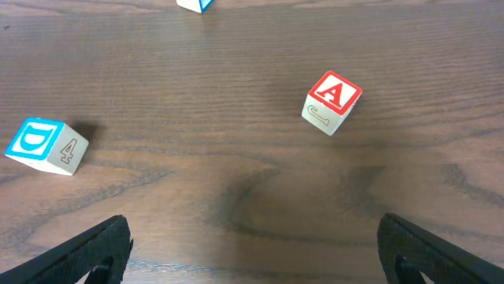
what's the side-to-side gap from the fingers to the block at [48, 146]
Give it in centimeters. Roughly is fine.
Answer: left 13
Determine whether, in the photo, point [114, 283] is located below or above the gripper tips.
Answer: below
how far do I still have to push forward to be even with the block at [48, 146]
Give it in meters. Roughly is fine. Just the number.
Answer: 0.08
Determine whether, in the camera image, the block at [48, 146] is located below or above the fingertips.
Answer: above
